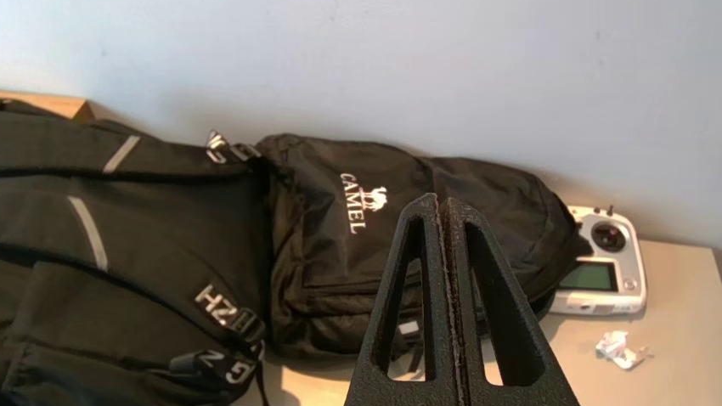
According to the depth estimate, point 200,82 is 75.6 cm from the camera.
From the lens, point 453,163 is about 75.5 cm away.
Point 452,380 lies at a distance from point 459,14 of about 58.8 cm.
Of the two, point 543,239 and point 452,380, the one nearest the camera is point 452,380.
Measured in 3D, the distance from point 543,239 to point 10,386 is 55.0 cm.
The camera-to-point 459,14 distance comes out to 61.5 cm.
